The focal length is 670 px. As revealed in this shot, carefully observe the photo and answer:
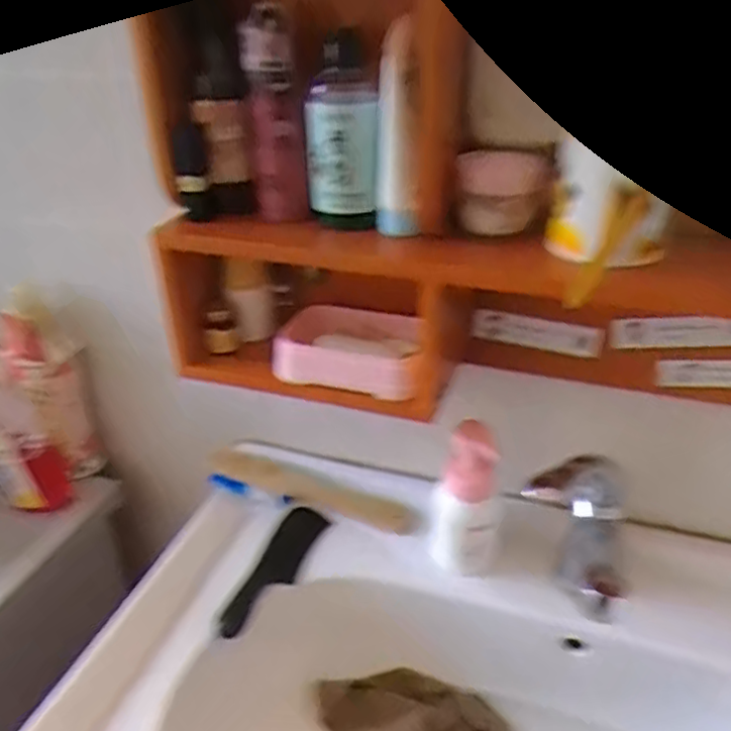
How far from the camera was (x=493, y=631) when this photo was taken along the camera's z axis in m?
0.666

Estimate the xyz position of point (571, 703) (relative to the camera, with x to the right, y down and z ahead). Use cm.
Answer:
(19.9, 32.6, 64.8)

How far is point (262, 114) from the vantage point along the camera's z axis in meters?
0.544

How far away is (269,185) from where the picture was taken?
1.885 feet

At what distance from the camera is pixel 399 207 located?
1.744 ft

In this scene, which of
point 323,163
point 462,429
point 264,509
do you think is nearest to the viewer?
point 323,163

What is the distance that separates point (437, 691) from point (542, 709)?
0.105m

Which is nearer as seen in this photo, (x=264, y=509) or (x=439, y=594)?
(x=439, y=594)

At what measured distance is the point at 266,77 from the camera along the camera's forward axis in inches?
20.35

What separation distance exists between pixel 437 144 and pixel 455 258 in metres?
0.087

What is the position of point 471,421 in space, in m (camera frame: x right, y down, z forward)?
(0.099, 0.053, 0.630)

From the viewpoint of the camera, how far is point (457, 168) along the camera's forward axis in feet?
1.724

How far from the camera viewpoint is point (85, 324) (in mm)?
790

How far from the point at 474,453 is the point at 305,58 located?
36.5 cm

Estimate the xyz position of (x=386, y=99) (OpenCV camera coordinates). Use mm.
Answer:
(15, -194, 489)

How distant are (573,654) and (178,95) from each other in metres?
0.627

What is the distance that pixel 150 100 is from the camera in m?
0.559

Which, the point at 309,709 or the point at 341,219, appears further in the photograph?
the point at 309,709

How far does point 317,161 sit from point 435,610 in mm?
442

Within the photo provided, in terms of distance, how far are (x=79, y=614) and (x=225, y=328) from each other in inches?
14.89

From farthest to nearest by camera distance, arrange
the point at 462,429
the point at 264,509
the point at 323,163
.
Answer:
the point at 264,509
the point at 462,429
the point at 323,163

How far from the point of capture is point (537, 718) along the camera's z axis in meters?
0.652

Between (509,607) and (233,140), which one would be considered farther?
(509,607)
